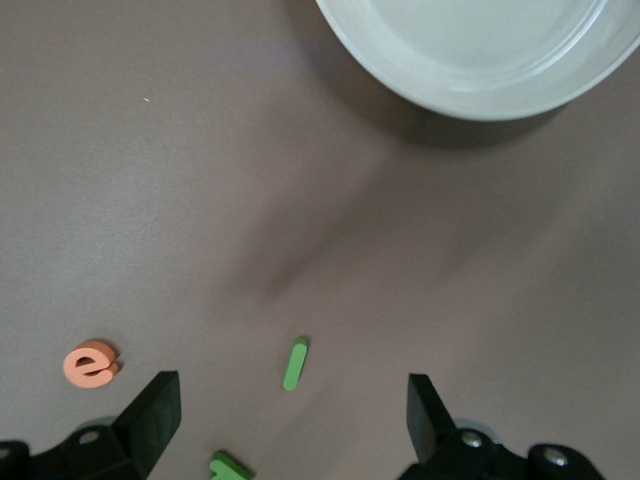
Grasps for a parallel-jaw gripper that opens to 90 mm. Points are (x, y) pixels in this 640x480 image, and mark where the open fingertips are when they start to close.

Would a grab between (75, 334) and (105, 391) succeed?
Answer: Yes

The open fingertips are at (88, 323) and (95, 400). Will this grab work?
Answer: Yes

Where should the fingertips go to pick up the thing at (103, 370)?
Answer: [[57, 338], [130, 386]]

